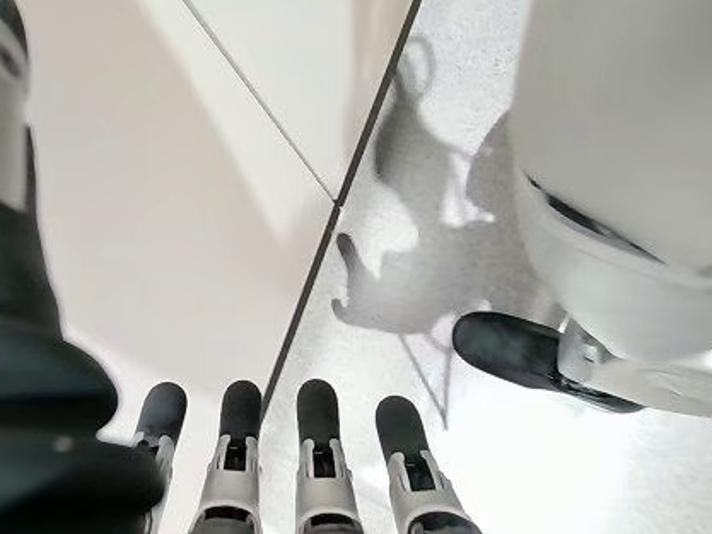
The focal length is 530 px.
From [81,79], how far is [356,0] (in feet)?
1.07

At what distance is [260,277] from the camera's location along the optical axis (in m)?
0.49

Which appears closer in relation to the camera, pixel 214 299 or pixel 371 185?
pixel 214 299

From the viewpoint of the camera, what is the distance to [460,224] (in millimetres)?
671

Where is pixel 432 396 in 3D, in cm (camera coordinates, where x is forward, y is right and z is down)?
(64.1, 8.6, 15.0)

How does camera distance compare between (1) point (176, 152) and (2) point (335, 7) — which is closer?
(1) point (176, 152)

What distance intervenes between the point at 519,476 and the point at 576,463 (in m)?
0.06

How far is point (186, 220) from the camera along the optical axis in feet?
1.16

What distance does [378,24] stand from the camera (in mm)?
573

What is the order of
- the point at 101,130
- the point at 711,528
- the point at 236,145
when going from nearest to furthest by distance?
the point at 101,130 → the point at 236,145 → the point at 711,528

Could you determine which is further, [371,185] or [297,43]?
[371,185]

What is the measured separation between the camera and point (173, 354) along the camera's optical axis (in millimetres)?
384

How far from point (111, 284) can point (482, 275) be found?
46.1 cm

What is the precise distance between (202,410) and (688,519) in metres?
0.50

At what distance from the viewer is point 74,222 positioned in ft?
0.85

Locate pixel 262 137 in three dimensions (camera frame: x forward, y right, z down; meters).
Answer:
(0.417, -0.074, -0.101)

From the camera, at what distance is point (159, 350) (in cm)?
36.5

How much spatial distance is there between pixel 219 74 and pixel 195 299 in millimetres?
160

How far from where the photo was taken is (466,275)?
66.1 centimetres

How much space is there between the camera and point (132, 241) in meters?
0.30

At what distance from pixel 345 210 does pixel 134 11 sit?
1.439 feet

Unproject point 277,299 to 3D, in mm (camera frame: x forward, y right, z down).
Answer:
(541, -80, 33)

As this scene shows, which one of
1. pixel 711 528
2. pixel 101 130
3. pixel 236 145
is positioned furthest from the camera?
pixel 711 528
